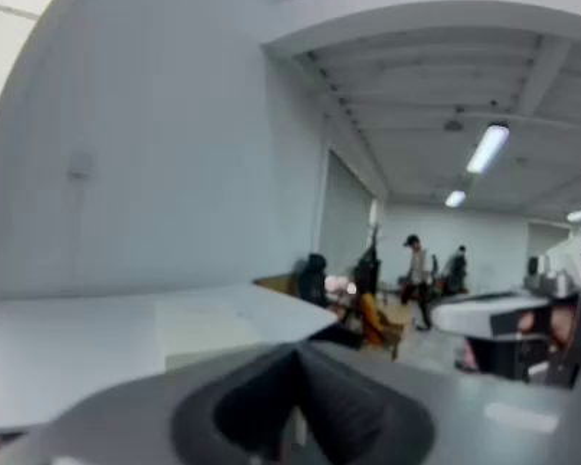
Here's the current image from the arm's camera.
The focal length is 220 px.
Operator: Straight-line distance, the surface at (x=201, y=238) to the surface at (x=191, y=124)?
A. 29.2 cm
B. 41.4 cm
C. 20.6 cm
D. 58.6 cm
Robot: D. 58.6 cm
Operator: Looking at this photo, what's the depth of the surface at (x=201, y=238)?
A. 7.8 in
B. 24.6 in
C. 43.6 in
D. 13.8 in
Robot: C. 43.6 in
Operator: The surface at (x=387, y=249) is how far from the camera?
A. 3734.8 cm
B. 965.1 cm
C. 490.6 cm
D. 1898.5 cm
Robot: C. 490.6 cm
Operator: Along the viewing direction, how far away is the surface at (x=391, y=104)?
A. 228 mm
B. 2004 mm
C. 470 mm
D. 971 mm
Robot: B. 2004 mm
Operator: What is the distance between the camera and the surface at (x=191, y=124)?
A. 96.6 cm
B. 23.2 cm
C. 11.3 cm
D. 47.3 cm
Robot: A. 96.6 cm
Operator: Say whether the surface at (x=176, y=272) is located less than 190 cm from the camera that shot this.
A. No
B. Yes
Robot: B. Yes
